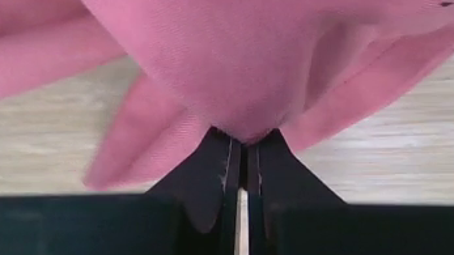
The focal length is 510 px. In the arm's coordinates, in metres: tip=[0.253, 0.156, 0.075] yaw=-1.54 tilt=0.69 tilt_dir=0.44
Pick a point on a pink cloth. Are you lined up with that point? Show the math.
Pink cloth: pixel (254, 0)
Going straight down, the gripper lands at: (297, 71)
Gap right in the image ≈ 0.002 m
Gap up in the image ≈ 0.036 m
Image right, in the arm's axes = (cos(yaw), sin(yaw)) = (cos(-1.54), sin(-1.54)) = (0.031, -1.000)
Image up, in the arm's axes = (-sin(yaw), cos(yaw)) = (1.000, 0.031)
Move = gap right × image right + gap up × image up = 0.002 × (0.031, -1.000) + 0.036 × (1.000, 0.031) = (0.036, -0.001) m
Goal = tip + move = (0.253, 0.156) + (0.036, -0.001) = (0.289, 0.155) m
Length of the move = √(0.036² + (-0.001)²) = 0.036 m
Lined up (within 0.02 m)? 0.036 ≥ 0.02, so no
